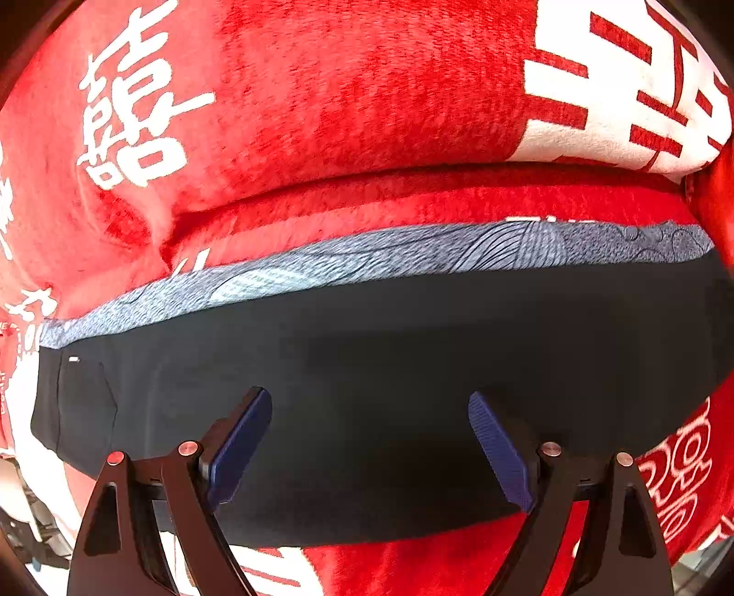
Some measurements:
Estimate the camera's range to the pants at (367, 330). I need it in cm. 14.8 cm.
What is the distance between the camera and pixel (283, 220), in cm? 18.1 cm.
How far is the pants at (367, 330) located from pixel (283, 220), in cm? 9.8 cm.
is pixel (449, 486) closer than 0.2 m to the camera Yes.
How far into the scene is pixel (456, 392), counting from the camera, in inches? 5.1 in.
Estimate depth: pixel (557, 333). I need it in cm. 12.7 cm.
